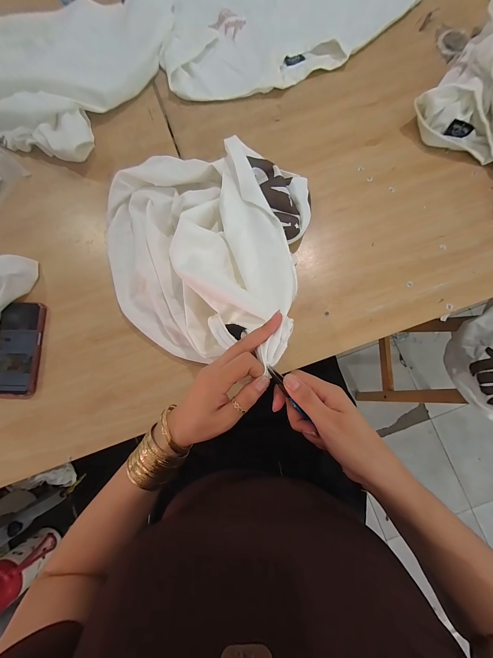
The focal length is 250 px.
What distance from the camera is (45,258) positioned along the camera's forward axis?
468mm

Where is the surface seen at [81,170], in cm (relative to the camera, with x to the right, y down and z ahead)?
(-32.5, -31.3, 48.8)

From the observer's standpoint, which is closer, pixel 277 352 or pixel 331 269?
pixel 277 352

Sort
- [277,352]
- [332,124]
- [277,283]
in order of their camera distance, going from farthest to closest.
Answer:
[332,124] → [277,283] → [277,352]

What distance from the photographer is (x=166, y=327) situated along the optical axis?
0.397 metres

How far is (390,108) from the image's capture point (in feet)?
1.599

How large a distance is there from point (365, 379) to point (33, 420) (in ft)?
3.806

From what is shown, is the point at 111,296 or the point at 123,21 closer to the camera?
the point at 111,296

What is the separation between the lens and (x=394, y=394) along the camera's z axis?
2.973 feet

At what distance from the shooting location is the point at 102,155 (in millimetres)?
492

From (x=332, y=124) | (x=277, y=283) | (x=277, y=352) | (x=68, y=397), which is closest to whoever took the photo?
(x=277, y=352)

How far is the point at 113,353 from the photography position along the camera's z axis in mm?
444

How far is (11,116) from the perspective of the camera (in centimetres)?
45.9

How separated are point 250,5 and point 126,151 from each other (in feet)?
1.343

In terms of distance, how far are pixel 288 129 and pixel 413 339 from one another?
43.49 inches

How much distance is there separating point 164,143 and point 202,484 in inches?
23.82

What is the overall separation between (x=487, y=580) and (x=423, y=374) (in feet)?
3.749

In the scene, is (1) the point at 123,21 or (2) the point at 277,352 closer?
(2) the point at 277,352

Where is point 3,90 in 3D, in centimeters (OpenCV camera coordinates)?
(-43.8, -42.9, 44.5)

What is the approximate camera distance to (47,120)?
46.6 cm

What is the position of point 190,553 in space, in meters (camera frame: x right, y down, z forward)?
(-0.063, 0.248, 0.274)

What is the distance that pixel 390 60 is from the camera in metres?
0.499

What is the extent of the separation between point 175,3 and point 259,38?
198mm
